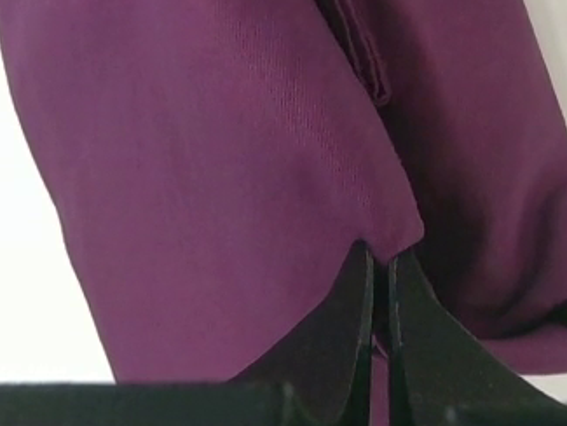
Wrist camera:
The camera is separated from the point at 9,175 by 15.6 in.
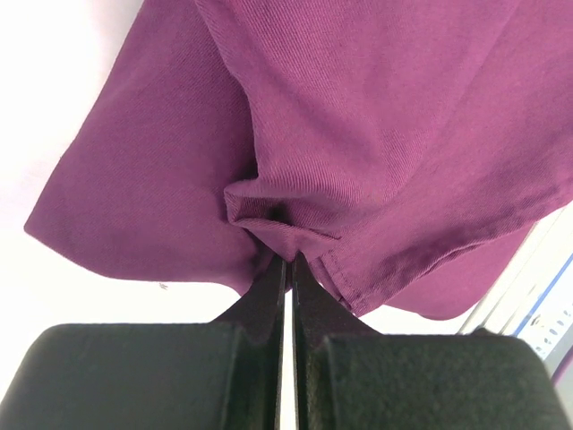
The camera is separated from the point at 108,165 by 4.3 in.
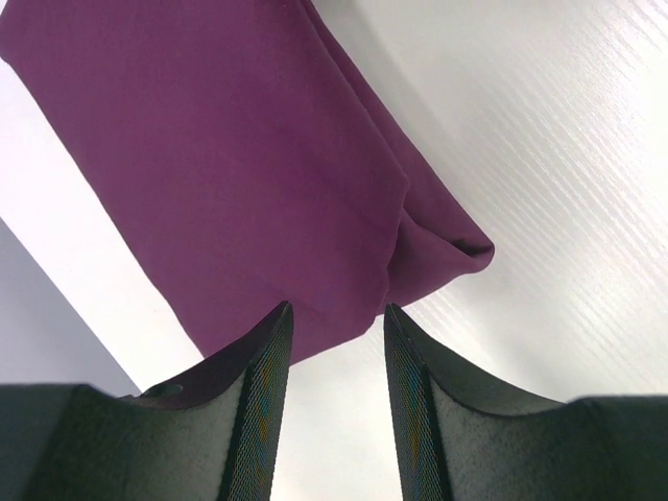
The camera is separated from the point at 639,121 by 7.5 in.
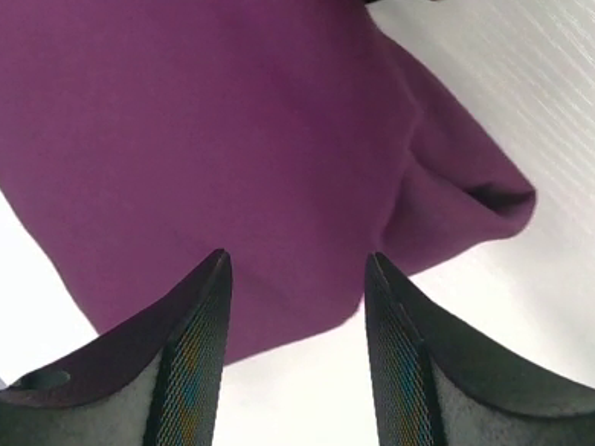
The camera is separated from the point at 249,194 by 9.8 in.
